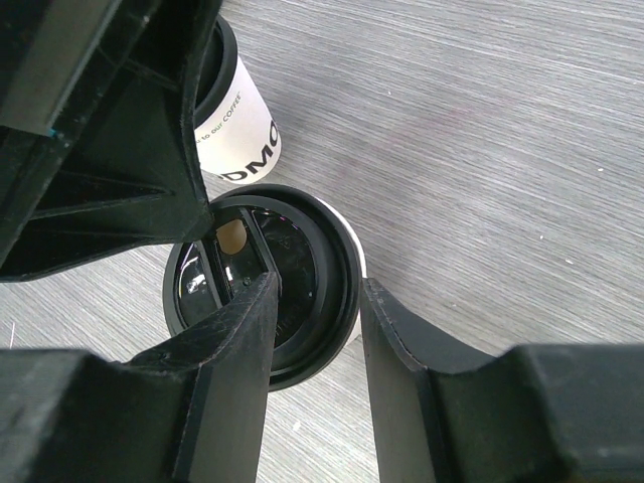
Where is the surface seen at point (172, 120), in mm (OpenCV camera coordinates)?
(-38, -30, 98)

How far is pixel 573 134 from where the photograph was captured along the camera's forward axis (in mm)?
261

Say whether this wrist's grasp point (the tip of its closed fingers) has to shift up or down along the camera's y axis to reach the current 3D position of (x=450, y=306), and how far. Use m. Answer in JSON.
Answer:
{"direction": "down", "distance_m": 0.025}

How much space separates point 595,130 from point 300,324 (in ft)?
0.789

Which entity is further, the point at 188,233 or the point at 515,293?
the point at 515,293

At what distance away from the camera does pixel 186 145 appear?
0.347 feet

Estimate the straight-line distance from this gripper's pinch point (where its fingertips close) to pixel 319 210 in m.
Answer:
0.034

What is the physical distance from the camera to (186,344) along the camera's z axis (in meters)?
0.082

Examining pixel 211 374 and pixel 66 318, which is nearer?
pixel 211 374

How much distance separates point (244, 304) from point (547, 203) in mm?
226

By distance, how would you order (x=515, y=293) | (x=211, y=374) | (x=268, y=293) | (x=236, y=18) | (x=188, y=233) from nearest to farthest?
(x=211, y=374)
(x=268, y=293)
(x=188, y=233)
(x=515, y=293)
(x=236, y=18)

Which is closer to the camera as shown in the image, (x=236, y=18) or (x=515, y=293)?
(x=515, y=293)

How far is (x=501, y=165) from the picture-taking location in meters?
0.269

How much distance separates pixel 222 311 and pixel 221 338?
1.9cm

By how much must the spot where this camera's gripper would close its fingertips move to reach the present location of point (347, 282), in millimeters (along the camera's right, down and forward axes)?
(12, -2, 7)

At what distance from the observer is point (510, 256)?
25.4 centimetres

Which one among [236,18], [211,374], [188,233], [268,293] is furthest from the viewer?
[236,18]

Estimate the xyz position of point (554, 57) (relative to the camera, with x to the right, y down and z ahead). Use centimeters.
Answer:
(16.4, -13.0, 27.6)

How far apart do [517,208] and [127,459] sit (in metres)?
0.267

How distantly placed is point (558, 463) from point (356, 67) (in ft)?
1.077

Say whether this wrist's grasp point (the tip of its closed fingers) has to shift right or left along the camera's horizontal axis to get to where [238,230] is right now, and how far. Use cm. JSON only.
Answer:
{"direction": "left", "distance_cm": 3.2}

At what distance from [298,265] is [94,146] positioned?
8.4 cm

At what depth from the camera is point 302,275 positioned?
15.5cm

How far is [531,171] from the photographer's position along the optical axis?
263 millimetres

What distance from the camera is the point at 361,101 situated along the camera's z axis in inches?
12.24

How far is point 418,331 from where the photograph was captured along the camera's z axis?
0.092 meters

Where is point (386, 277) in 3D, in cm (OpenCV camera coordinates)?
(4.4, 2.5, 27.3)
